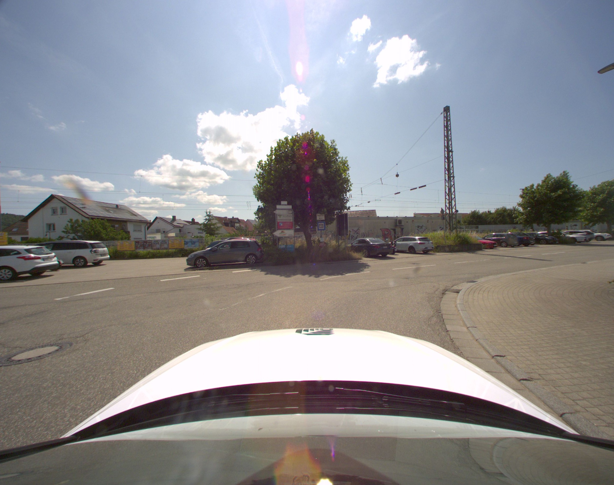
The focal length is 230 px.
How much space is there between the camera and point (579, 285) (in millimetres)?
6481

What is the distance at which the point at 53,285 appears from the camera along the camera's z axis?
29.0 feet

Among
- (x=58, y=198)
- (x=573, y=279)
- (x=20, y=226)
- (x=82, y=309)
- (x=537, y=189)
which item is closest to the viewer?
(x=82, y=309)

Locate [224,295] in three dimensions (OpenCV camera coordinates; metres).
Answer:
(-2.48, 1.54, 6.54)

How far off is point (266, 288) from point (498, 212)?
77.8 m

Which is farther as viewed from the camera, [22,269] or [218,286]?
[22,269]

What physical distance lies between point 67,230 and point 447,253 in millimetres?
55491

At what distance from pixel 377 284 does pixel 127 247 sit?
21.7 meters

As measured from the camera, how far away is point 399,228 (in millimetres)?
25531

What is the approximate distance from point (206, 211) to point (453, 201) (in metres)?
46.7

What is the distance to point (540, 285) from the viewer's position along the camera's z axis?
664 centimetres

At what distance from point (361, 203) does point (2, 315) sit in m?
34.7

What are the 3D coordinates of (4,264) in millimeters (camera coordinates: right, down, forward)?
(-13091, 1002, 9802)

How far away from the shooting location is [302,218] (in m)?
16.3

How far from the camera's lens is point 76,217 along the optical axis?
38.2 m

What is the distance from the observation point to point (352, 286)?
292 inches

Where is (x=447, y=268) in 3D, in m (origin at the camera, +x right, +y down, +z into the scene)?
(6.52, 1.29, 11.01)

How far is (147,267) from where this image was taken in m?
13.7

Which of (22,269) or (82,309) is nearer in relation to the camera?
(82,309)

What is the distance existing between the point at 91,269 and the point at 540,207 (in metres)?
44.2

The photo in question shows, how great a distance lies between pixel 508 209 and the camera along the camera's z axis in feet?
219

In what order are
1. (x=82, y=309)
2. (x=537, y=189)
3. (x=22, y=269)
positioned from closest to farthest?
1. (x=82, y=309)
2. (x=22, y=269)
3. (x=537, y=189)

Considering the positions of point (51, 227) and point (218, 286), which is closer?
point (218, 286)
